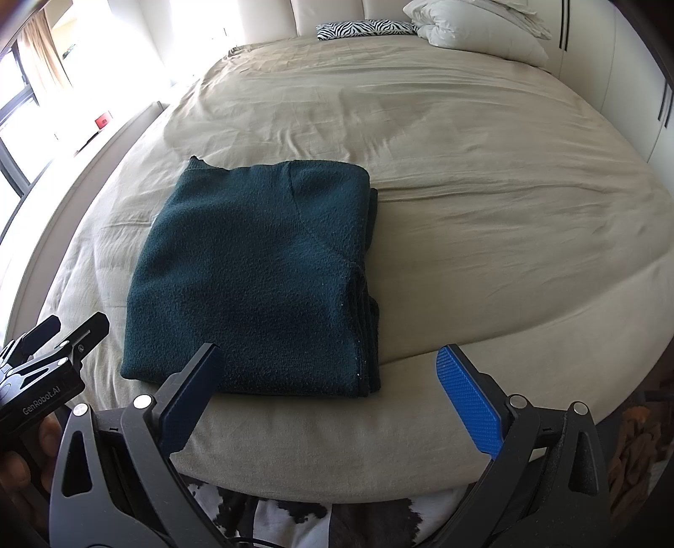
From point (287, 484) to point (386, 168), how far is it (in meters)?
0.404

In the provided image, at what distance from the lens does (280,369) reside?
0.189m

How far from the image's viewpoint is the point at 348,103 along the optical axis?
0.501 metres

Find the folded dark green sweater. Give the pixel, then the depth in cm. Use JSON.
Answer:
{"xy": [257, 278], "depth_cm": 22.4}

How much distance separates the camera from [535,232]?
0.273 meters

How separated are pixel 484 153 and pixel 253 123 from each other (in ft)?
1.571

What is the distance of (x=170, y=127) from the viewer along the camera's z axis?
2.017 ft

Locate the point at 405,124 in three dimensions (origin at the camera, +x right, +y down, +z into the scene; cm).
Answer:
(13.7, -28.0, 42.8)

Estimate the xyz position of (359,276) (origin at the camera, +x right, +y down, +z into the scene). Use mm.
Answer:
(22, 3, 215)

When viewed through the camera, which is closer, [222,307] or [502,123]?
[222,307]

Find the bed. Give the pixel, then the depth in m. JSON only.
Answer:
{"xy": [485, 202], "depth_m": 0.306}

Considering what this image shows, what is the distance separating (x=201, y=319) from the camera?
20.6 cm

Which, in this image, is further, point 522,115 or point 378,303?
point 522,115

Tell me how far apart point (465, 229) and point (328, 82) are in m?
0.609

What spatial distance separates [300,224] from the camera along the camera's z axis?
253mm

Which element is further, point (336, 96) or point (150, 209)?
point (336, 96)

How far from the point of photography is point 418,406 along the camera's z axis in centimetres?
19.6

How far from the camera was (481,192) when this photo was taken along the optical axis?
1.039 feet

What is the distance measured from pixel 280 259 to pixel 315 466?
0.611ft
